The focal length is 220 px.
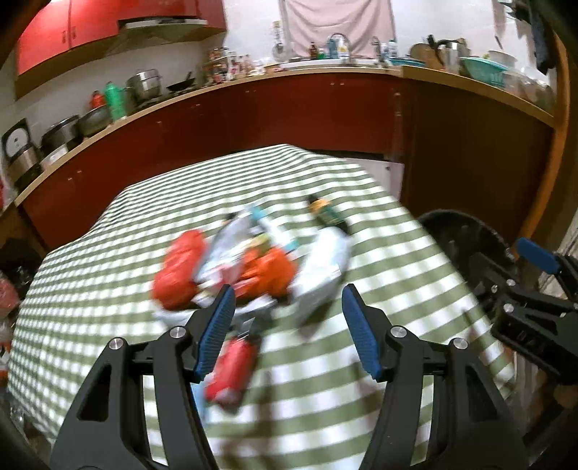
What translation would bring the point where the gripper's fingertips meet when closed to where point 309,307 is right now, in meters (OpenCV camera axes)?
(0.015, 0.021, 0.032)

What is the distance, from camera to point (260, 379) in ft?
0.456

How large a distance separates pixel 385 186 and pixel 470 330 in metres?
1.395

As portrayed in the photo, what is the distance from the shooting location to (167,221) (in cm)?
31.6

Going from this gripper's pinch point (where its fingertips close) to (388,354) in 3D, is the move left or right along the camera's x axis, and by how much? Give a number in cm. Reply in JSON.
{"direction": "right", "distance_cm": 3.6}

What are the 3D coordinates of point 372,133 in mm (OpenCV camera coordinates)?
(647, -785, 1535)

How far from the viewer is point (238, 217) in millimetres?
222

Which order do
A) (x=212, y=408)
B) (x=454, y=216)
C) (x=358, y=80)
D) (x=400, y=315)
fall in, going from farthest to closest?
(x=358, y=80) > (x=454, y=216) > (x=400, y=315) > (x=212, y=408)

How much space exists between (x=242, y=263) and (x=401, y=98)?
844mm

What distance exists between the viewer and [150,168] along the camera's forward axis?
1202 millimetres

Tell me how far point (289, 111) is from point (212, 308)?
6.025 feet

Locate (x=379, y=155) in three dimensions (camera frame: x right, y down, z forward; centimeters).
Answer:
(74.2, -65.1, 167.0)

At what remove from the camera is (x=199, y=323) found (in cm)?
8.1

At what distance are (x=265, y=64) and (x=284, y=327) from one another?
237.8 centimetres

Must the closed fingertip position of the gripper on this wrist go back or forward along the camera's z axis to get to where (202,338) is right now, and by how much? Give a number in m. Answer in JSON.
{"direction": "back", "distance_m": 0.057}

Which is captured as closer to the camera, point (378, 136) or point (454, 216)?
point (454, 216)

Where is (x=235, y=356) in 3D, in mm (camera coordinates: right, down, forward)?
(-38, 86, 136)

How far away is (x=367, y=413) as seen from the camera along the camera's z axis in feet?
0.356

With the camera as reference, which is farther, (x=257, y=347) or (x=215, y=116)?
(x=215, y=116)

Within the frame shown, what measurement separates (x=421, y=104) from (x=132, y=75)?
2.005 meters

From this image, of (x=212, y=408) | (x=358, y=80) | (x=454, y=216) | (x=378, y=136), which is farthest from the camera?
(x=378, y=136)

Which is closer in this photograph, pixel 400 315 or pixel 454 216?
pixel 400 315

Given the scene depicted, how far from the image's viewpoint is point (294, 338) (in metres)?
0.162

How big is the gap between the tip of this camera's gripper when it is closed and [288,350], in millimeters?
60

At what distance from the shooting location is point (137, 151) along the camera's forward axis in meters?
1.077

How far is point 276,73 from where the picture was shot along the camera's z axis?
141.3cm

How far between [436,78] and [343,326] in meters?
0.609
